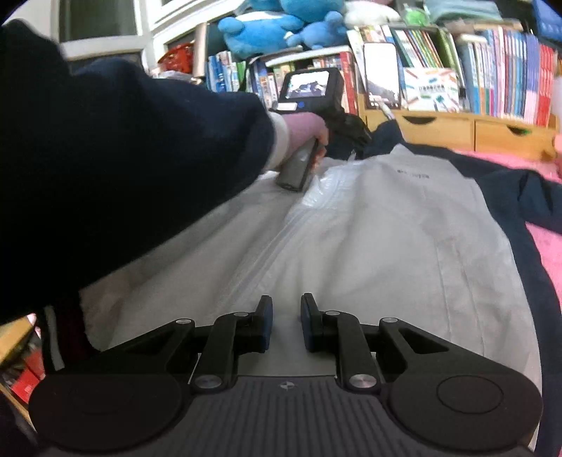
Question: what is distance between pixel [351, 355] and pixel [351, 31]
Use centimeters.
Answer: 64.2

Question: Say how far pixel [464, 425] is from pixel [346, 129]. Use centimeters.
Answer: 36.9

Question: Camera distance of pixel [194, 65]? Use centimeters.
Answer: 51.1

